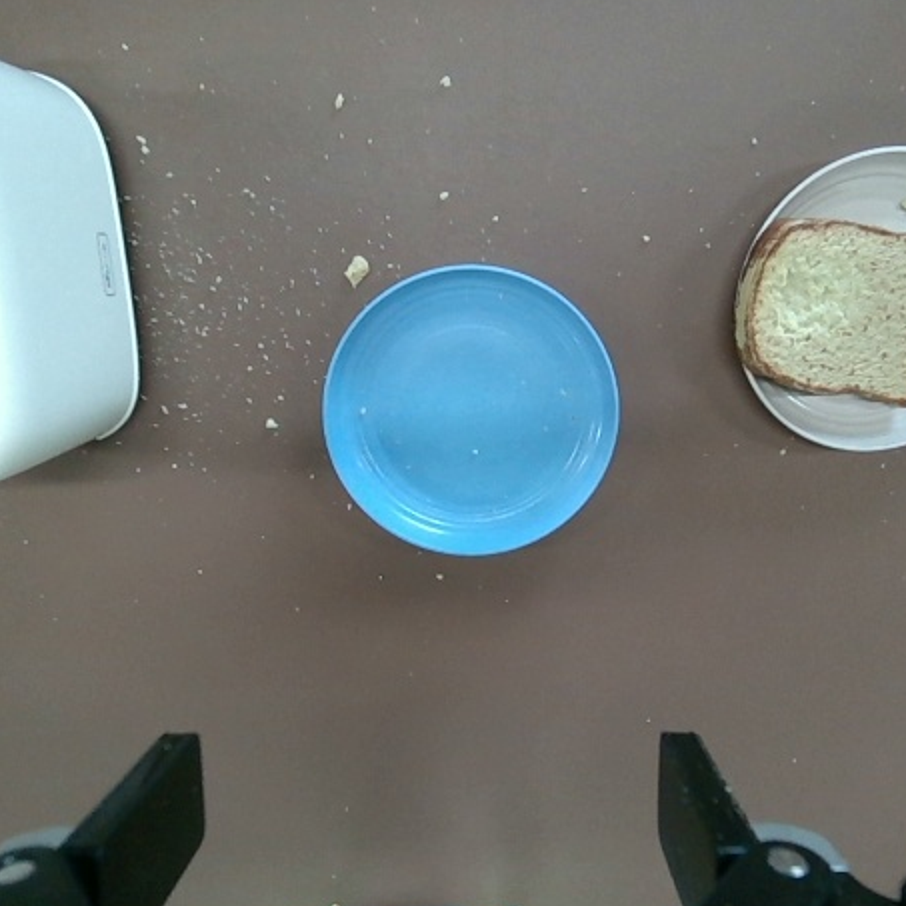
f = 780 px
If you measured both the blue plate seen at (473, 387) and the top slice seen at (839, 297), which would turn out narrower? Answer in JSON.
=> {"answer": "top slice"}
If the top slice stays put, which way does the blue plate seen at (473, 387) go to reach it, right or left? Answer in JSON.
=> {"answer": "right"}
